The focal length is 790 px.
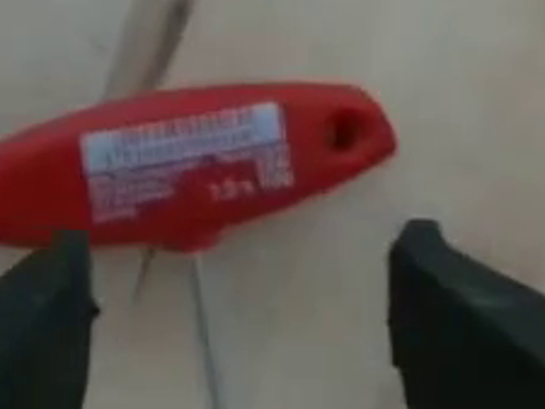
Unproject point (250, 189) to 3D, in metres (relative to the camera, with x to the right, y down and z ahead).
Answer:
(-0.004, -0.003, 0.136)

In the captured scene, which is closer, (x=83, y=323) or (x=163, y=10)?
(x=83, y=323)

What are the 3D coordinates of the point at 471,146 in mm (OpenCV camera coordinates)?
(39, -12, 163)

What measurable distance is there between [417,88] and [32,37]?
0.248 feet

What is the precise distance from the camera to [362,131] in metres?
0.142

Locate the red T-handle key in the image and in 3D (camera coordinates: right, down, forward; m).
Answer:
(175, 170), at (-0.016, -0.006, 0.131)

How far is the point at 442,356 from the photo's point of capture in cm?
9.1

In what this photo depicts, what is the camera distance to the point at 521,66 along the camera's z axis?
0.544ft

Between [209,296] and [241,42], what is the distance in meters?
0.048

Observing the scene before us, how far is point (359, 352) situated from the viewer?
158 mm

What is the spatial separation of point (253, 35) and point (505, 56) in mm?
53

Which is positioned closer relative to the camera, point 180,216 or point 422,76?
point 180,216

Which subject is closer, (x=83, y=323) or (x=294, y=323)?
(x=83, y=323)

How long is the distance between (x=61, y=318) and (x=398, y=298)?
4.3 centimetres

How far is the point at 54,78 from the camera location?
137mm

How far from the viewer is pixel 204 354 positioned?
14.9 cm

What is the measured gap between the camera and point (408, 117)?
0.159m

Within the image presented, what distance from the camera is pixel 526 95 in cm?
16.7
